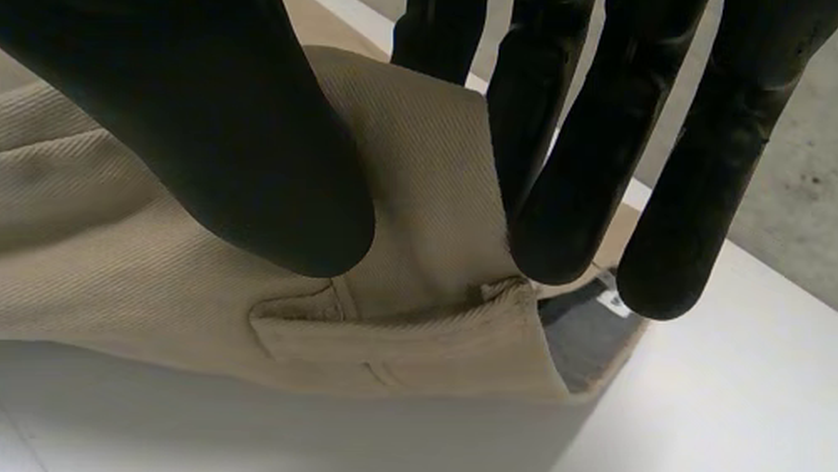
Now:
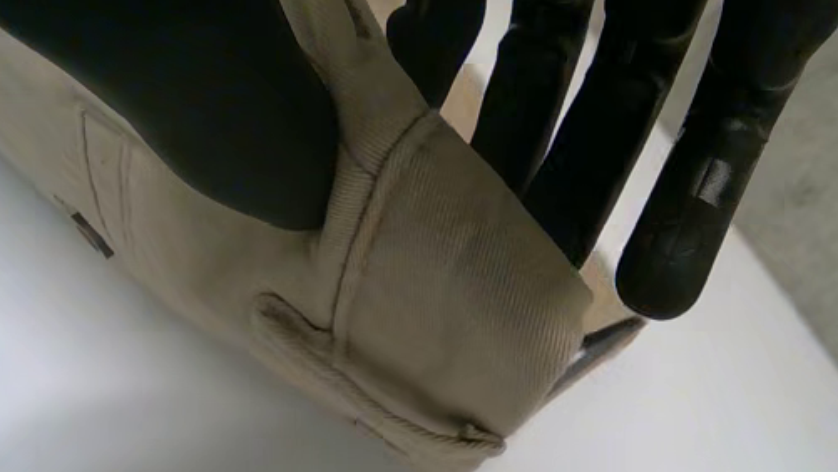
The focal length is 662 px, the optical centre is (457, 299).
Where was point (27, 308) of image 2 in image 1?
out of view
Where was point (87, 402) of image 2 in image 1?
out of view
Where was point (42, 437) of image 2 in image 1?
out of view
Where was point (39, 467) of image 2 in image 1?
out of view
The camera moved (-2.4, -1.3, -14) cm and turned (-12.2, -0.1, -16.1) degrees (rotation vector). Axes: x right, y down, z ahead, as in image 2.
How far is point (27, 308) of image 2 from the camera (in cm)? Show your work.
Match in image 1: out of view, so can't triangulate
Estimated depth ≈ 21.9 cm
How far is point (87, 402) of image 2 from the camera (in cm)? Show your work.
Match in image 1: out of view, so can't triangulate
Estimated depth ≈ 21.3 cm
